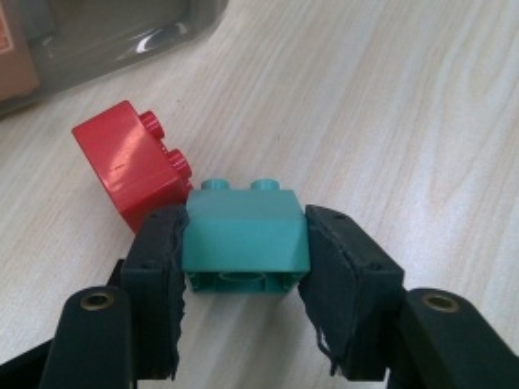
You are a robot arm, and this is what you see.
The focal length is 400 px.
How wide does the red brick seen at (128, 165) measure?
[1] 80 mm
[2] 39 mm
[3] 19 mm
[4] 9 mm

3

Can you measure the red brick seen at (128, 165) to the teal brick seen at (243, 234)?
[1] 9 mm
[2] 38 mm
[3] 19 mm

2

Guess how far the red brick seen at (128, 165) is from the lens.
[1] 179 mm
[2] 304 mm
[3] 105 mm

3

